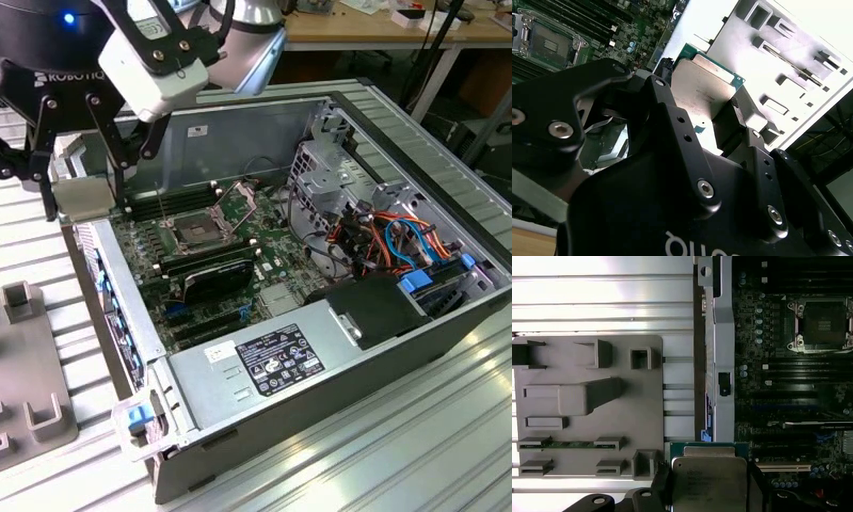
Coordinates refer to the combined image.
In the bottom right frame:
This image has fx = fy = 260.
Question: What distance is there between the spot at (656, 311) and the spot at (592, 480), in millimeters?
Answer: 270 millimeters

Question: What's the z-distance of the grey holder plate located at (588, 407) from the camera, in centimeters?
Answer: 24.8 centimeters

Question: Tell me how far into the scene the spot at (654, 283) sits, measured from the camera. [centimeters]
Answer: 37.3 centimeters

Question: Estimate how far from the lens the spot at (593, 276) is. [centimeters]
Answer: 37.8 centimeters

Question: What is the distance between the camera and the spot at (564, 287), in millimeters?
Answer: 381 millimeters

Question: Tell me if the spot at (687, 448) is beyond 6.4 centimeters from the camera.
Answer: yes

